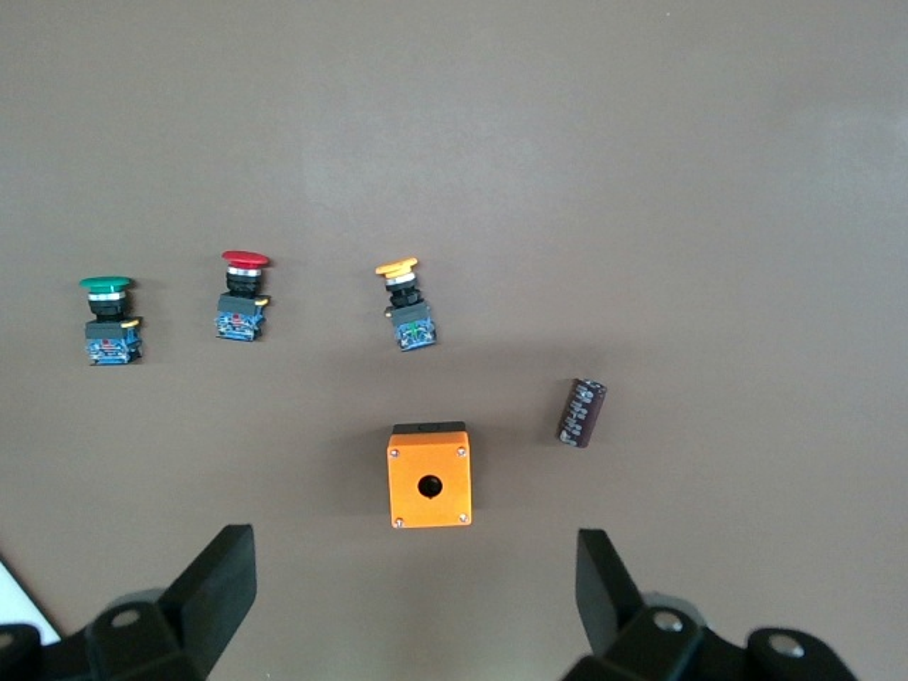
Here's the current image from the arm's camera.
forward gap from the gripper tips along the gripper's axis to the orange box located at (x=427, y=453):
12.4 inches
